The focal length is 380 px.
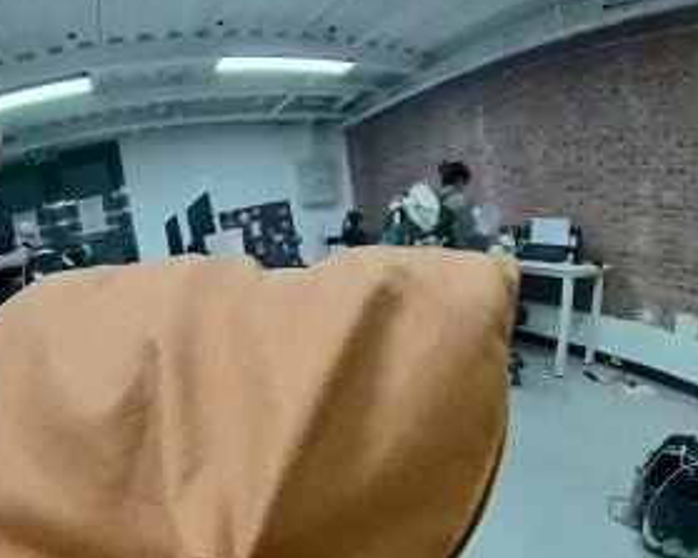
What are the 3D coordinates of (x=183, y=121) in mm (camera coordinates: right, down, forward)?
(-1735, -1903, 4159)

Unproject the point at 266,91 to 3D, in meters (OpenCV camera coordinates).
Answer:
(-0.774, -2.075, 4.161)

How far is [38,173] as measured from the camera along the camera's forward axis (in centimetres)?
352.6

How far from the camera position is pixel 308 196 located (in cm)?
528.2

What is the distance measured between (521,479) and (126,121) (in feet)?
15.374

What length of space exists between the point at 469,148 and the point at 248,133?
101.23 inches

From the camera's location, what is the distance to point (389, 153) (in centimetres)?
495.8

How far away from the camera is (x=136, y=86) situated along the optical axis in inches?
133.96

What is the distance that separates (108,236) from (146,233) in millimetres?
456

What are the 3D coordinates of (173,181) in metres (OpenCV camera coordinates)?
(-1.997, -1.274, 4.362)

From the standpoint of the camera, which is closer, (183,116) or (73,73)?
(73,73)

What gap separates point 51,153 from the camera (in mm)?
3600

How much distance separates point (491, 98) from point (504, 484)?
135.56 inches

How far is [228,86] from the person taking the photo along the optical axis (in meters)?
3.923

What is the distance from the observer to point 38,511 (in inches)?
2.96

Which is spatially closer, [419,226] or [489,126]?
[419,226]

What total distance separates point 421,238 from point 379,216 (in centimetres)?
318.4

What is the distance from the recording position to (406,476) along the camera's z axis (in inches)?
4.41

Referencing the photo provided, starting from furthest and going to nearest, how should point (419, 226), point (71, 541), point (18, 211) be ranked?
point (18, 211), point (419, 226), point (71, 541)

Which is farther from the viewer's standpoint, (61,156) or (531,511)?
(61,156)

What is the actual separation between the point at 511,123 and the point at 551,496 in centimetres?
320.9

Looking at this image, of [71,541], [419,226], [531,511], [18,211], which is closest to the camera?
[71,541]

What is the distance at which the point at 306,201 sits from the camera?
526.7 centimetres
